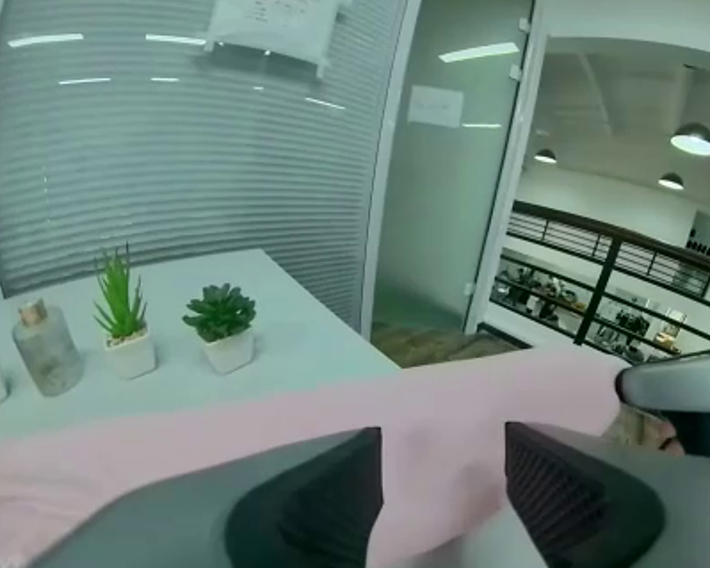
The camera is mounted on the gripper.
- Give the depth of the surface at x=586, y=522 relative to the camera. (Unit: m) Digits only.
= 0.035
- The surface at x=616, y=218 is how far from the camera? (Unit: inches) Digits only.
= 132.9
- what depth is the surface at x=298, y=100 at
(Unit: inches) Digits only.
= 27.5
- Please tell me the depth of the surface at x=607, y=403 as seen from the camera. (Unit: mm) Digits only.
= 106
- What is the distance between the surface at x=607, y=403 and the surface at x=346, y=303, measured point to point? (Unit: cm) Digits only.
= 97.7
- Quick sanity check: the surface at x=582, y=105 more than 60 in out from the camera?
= Yes
